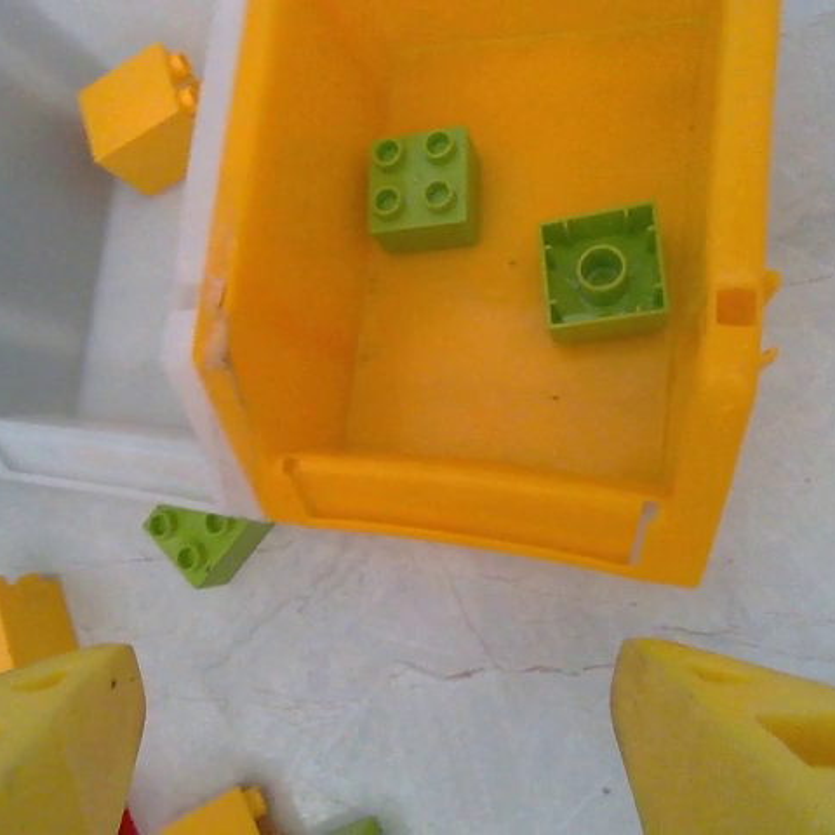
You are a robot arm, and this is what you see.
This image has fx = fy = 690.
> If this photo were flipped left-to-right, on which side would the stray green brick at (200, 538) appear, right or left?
Right
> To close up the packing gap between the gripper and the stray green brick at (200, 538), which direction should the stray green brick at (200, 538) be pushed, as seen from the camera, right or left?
Right
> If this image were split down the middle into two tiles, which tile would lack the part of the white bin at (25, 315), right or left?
Right
